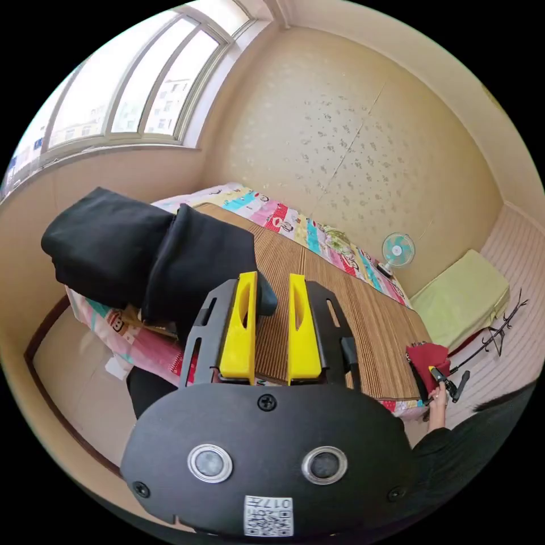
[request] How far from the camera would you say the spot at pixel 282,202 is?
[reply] ~177.1cm
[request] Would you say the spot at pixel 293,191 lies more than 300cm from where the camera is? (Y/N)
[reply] N
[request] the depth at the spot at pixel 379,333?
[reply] ~79.9cm
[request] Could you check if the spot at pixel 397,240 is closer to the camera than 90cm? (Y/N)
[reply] N
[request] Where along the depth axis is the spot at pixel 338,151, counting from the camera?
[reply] ~133.0cm
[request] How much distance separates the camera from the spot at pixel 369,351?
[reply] ~65.8cm
